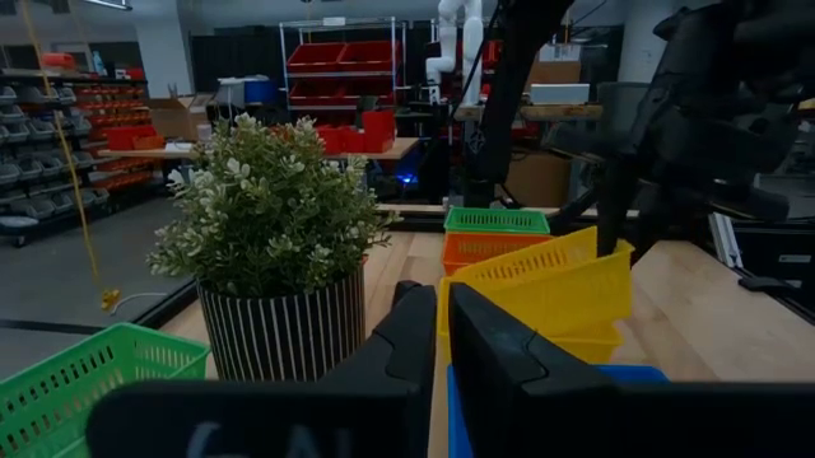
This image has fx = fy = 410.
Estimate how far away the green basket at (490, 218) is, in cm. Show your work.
Real span ≈ 15.9 cm
Opposite edges: (446, 218), (546, 222)
Apparent span = √((546 - 446)² + (222 - 218)²) = 100 px
Distance from the camera = focal length × real span / apparent span = 410 × 15.9 / 100 = 65.2 cm
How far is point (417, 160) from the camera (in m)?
2.365
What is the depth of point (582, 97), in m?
1.814
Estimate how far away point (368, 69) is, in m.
2.961
